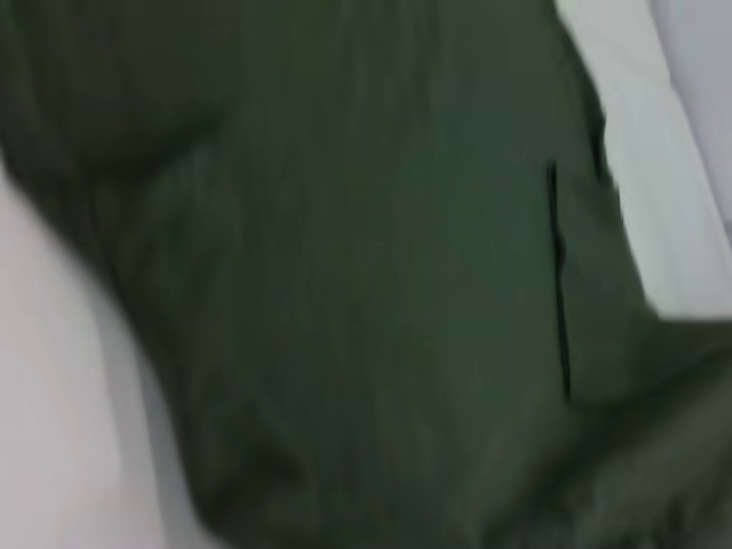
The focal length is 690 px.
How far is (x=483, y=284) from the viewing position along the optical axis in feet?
1.31

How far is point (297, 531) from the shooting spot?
26.0cm

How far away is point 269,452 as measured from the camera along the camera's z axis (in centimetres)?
26.1

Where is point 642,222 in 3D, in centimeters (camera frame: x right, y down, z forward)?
(25.6, -5.0, 63.4)

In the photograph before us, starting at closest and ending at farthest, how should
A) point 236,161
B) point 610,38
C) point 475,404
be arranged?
point 236,161 → point 475,404 → point 610,38

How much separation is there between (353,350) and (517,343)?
0.458ft

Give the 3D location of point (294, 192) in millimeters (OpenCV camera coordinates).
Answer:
(-28, -38, 310)

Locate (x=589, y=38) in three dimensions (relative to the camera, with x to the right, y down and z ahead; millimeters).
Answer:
(220, -228, 669)

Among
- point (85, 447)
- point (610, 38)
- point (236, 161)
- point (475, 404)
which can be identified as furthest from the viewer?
point (610, 38)

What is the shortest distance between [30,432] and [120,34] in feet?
0.49

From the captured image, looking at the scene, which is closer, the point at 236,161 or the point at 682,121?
the point at 236,161

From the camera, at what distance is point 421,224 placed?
0.37 metres

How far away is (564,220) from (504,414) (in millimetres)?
177

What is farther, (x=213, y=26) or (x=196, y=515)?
(x=213, y=26)

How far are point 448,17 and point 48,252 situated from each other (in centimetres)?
32.2

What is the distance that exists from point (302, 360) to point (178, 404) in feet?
0.19

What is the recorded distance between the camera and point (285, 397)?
10.76 inches

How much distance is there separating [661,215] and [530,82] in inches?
10.00

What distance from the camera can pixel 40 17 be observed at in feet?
0.80

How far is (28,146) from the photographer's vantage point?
9.06 inches

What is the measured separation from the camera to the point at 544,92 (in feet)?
1.72

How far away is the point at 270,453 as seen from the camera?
0.857 feet

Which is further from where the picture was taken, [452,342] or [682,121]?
[682,121]
